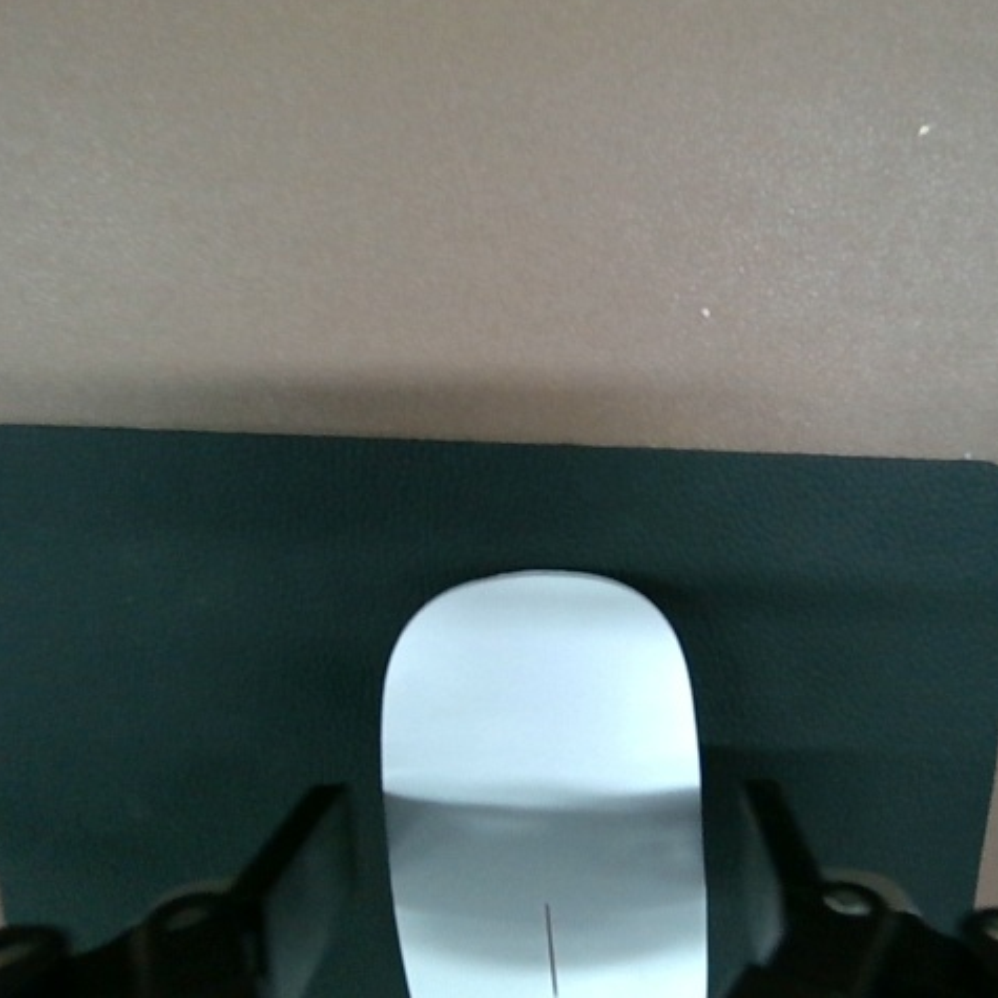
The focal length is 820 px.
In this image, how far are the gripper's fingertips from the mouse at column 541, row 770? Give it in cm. approx. 2.3 cm
